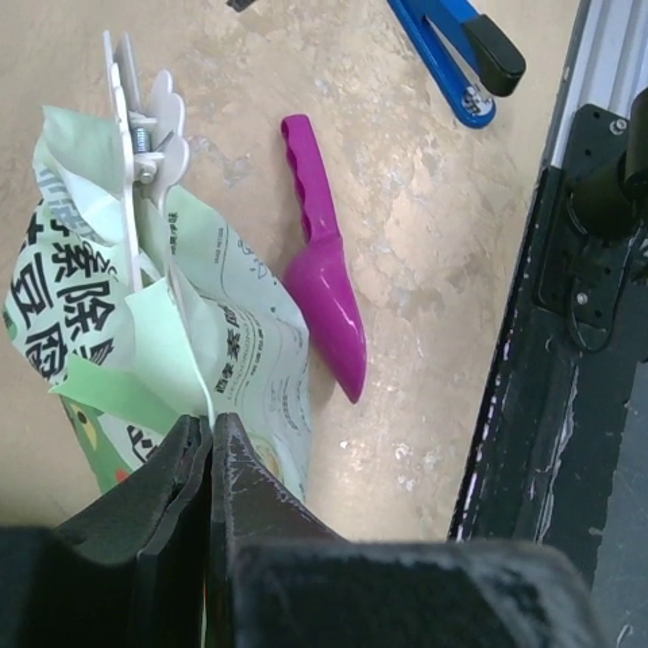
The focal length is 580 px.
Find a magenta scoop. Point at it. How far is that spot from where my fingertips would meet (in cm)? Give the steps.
Where the fingertips would meet: pixel (213, 427), depth ≈ 14.8 cm
Magenta scoop: pixel (316, 280), depth ≈ 39.8 cm
Ahead = object depth - fingertip depth = 39.8 - 14.8 = 25.0 cm
Right of the fingertips ≈ 5.8 cm
Down from the fingertips ≈ -5.9 cm
Straight-line distance = √(ahead² + right² + down²) = √(25.0² + 5.8² + (-5.9)²) = 26.3 cm
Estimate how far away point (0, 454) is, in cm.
39.4
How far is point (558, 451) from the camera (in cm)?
45.0
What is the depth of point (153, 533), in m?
0.074
